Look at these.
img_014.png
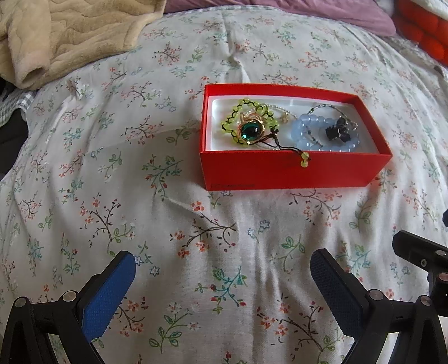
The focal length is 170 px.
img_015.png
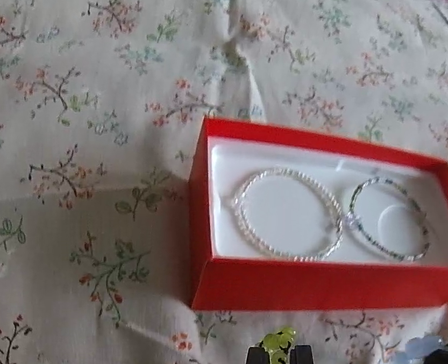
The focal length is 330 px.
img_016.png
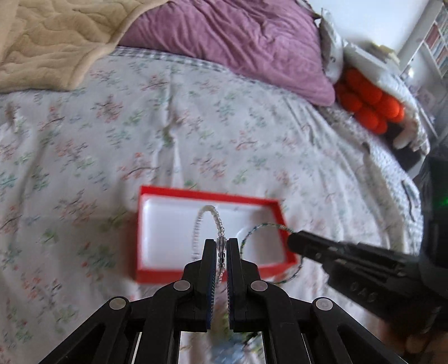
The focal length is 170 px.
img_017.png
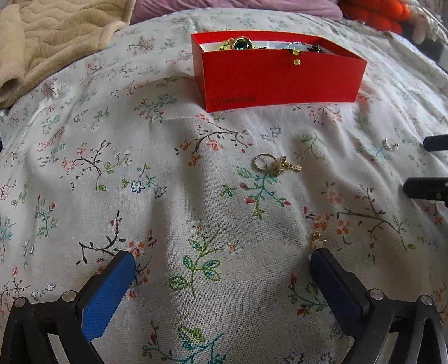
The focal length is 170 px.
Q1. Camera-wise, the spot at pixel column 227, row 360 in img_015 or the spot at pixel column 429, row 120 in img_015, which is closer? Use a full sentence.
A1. When the spot at pixel column 227, row 360 in img_015 and the spot at pixel column 429, row 120 in img_015 are compared by distance to the camera, the closer is the spot at pixel column 227, row 360 in img_015.

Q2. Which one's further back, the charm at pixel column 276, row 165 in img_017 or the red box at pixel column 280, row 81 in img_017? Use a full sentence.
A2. Of the charm at pixel column 276, row 165 in img_017 and the red box at pixel column 280, row 81 in img_017, the one with the larger depth is the red box.

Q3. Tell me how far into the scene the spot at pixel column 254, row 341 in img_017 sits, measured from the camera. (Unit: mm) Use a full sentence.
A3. Along the camera's viewing axis, the spot at pixel column 254, row 341 in img_017 is 73 mm out.

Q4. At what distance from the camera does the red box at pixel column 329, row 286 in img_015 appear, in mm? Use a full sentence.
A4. Looking through the camera, the red box at pixel column 329, row 286 in img_015 is about 194 mm away.

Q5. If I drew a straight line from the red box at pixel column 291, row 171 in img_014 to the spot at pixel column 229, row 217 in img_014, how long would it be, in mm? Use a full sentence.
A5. In the real scene, the red box at pixel column 291, row 171 in img_014 and the spot at pixel column 229, row 217 in img_014 are separated by 68 mm, point to point.

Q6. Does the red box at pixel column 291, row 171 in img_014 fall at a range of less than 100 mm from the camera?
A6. no

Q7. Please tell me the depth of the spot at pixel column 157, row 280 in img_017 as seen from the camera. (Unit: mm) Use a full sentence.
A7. The z-distance from the camera to the spot at pixel column 157, row 280 in img_017 is 92 mm.

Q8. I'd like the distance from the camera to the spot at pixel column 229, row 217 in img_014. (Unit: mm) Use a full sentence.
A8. The z-distance from the camera to the spot at pixel column 229, row 217 in img_014 is 182 mm.

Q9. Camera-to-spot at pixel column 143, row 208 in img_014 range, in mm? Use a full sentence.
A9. Along the camera's viewing axis, the spot at pixel column 143, row 208 in img_014 is 188 mm out.

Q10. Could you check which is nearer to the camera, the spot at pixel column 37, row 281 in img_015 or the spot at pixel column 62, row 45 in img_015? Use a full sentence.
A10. Of the two, the spot at pixel column 37, row 281 in img_015 and the spot at pixel column 62, row 45 in img_015, the one nearest the camera is the spot at pixel column 37, row 281 in img_015.

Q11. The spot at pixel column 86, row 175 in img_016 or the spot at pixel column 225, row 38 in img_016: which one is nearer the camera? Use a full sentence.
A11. Measured from the camera, the closer of the spot at pixel column 86, row 175 in img_016 and the spot at pixel column 225, row 38 in img_016 is the spot at pixel column 86, row 175 in img_016.

